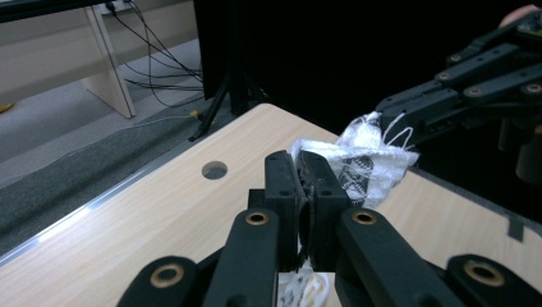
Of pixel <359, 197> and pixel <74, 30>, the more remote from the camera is pixel <74, 30>.
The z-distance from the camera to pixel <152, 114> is 175 centimeters.
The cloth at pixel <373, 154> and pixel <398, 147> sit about 3 centimeters from each other.
